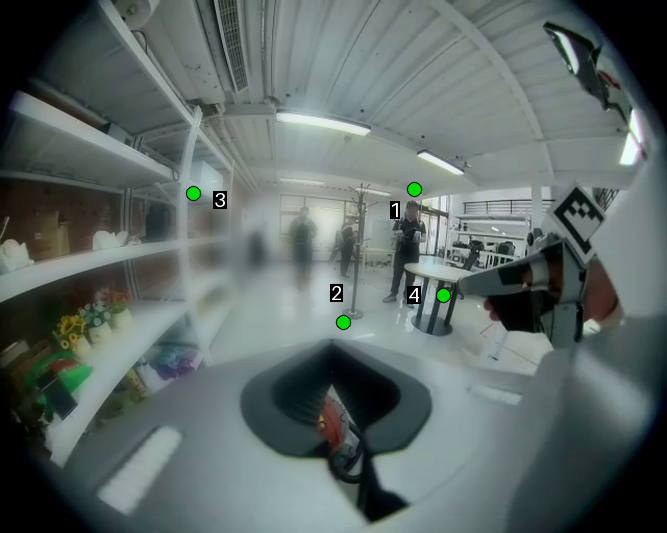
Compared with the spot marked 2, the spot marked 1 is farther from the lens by 2.53 m.
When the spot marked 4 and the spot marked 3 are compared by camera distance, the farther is the spot marked 4.
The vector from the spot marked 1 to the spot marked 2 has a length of 4.81 m.
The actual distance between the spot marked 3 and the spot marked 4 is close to 4.17 m.
